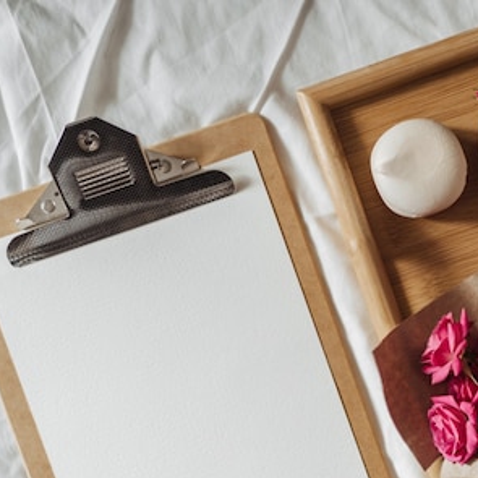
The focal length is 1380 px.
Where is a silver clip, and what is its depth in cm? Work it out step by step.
Location: (60, 209)
Edges: (17, 219), (195, 159)
Apparent size = √((195 − 17)² + (219 − 159)²) = 188 px
Actual size ≈ 9.6 cm
Depth = focal length × actual size ÷ apparent size = 1380 × 9.6 ÷ 188 = 70.5 cm
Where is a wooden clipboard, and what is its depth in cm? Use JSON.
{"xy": [52, 475], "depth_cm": 71.5}
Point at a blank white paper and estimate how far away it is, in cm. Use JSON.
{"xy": [183, 405], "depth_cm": 71.4}
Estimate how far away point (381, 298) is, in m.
0.680
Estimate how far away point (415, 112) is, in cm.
68.3
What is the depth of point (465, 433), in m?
0.636
